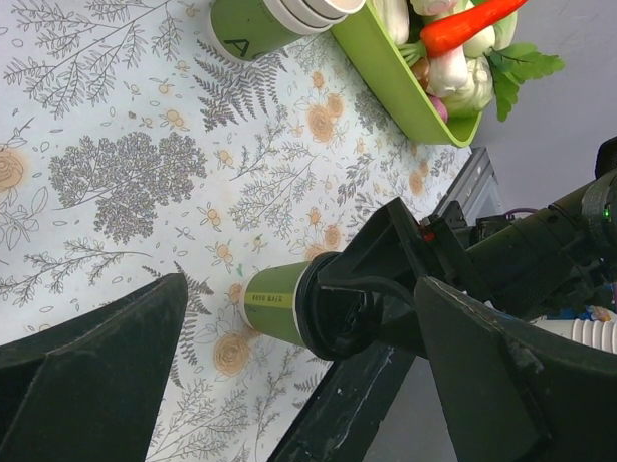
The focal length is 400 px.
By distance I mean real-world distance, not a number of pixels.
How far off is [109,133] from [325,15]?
198 mm

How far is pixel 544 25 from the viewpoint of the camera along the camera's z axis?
2.137ft

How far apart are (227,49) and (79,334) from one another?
14.42 inches

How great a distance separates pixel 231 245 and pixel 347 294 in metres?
0.13

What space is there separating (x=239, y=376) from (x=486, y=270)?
0.26 metres

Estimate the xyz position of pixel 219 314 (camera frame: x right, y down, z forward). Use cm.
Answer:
(-8.4, 8.0, 37.2)

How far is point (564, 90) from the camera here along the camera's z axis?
0.69 m

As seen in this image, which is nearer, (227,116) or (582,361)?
(582,361)

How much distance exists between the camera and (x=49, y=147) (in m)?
0.29

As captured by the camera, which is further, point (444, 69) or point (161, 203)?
point (444, 69)

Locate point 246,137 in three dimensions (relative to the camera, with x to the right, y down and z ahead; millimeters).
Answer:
(-65, -98, 412)

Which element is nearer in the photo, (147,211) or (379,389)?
(147,211)

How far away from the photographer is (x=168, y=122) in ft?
1.16

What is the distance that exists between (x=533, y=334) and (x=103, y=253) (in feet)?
0.99

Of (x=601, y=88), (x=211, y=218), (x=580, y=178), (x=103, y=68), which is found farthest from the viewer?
(x=580, y=178)

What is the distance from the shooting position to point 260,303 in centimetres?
35.1

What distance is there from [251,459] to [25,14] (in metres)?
0.42

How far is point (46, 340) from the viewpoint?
0.08 m

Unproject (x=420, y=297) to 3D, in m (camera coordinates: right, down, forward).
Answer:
(0.042, 0.025, 0.146)

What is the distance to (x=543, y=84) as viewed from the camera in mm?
704

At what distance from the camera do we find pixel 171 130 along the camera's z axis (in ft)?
1.16

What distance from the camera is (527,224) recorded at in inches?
9.25

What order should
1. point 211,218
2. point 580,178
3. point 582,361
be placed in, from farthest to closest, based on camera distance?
1. point 580,178
2. point 211,218
3. point 582,361
